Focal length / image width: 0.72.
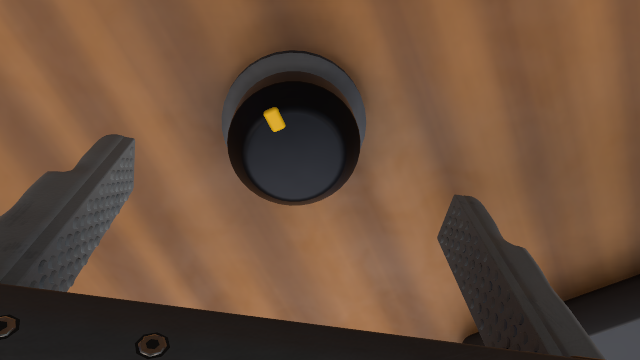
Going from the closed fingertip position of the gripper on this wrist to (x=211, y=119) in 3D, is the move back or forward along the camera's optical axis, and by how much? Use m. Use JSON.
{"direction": "forward", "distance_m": 0.057}

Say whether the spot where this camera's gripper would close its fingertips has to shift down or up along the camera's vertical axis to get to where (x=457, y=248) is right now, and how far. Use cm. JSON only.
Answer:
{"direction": "down", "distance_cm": 1.9}

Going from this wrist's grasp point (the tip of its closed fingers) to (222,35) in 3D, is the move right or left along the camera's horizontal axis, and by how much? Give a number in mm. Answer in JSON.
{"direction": "left", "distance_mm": 35}

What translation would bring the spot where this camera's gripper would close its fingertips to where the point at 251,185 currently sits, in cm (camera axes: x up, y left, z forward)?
(0.2, 2.0, 3.0)

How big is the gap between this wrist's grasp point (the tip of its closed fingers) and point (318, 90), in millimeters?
44

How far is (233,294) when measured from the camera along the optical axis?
0.879 ft

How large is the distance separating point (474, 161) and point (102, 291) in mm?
216

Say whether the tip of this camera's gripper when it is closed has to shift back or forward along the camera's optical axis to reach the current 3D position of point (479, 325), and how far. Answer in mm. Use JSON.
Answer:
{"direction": "back", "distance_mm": 31}

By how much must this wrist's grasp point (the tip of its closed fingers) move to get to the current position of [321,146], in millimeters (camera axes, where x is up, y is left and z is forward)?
(17, -9, 20)

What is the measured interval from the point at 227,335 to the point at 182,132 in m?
0.167

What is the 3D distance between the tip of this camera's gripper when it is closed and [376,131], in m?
0.078

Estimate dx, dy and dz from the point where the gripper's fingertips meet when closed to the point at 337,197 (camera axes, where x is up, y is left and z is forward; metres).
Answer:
(-0.005, -0.017, 0.079)

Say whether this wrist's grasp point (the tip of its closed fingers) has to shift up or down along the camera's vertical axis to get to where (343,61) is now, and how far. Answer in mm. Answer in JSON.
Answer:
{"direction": "up", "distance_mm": 58}

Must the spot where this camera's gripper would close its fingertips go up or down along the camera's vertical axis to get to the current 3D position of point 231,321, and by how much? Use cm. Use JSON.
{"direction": "down", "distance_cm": 1.9}

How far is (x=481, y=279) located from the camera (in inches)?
5.38

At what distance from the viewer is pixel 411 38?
210 millimetres

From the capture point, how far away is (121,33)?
0.203 metres

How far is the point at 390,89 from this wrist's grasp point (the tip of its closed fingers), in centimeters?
8.3

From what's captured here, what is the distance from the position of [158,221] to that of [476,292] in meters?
0.170

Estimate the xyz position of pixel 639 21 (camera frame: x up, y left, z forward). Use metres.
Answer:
(0.072, -0.145, 0.211)
